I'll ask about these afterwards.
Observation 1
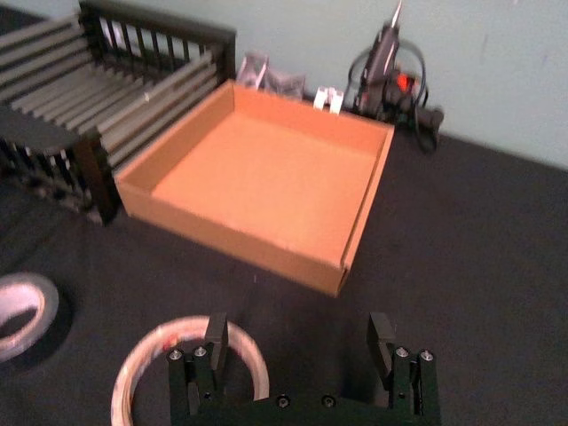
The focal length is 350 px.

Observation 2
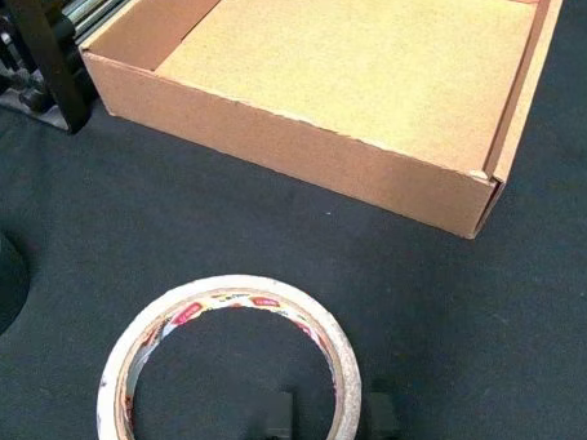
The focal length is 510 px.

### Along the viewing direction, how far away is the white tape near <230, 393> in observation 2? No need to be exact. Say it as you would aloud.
nineteen centimetres

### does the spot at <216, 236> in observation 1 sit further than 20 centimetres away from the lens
yes

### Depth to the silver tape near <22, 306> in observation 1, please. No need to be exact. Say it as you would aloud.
twenty-four centimetres

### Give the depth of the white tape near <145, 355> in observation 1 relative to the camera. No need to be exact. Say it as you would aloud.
twenty-three centimetres

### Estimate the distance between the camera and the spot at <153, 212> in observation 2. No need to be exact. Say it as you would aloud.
twenty-four centimetres

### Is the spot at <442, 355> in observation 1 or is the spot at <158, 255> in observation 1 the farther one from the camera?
the spot at <158, 255> in observation 1

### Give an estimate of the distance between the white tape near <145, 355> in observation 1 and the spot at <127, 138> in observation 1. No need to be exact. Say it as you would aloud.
eighteen centimetres

